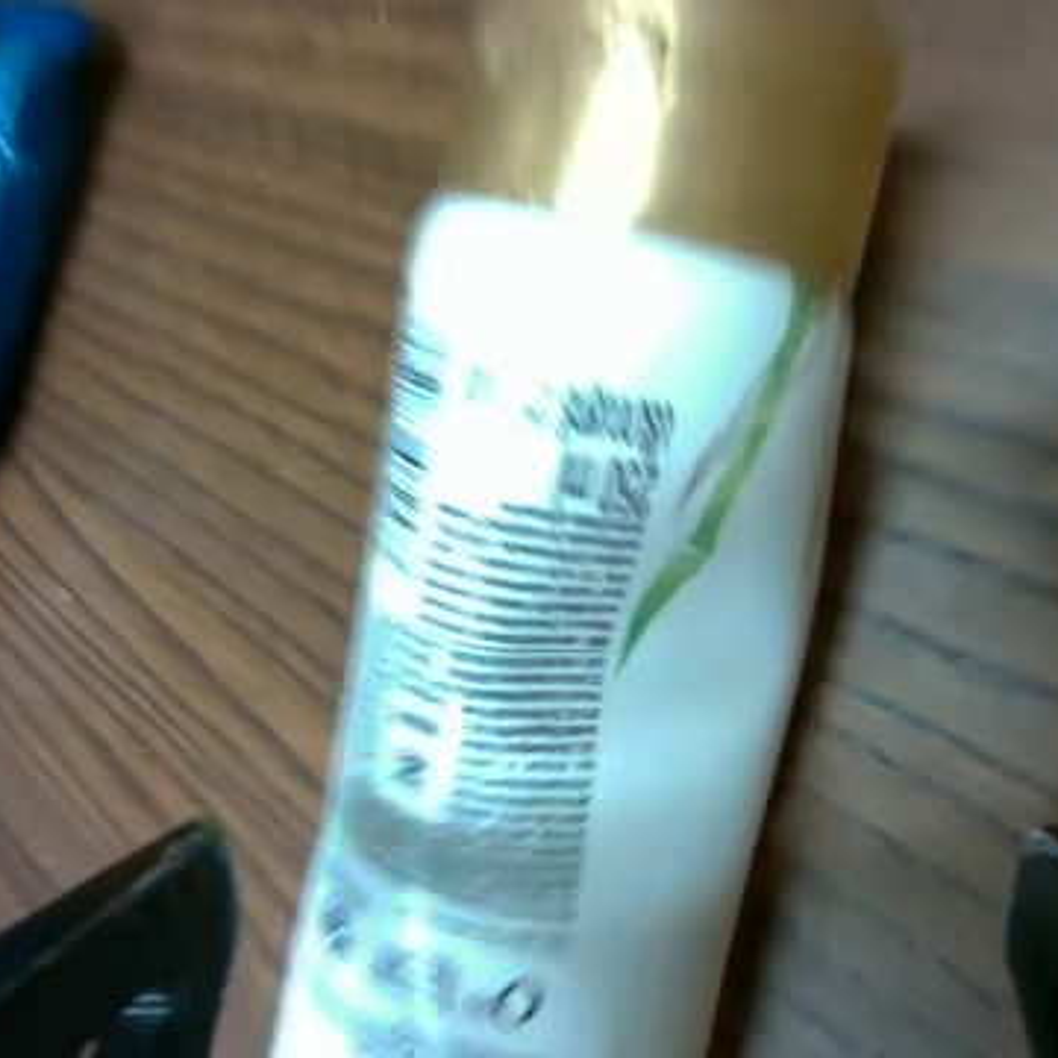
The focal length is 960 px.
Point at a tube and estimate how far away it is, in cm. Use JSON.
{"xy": [568, 589], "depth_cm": 9.4}
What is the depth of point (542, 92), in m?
0.089
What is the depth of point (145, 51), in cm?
18.6
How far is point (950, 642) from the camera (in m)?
0.115
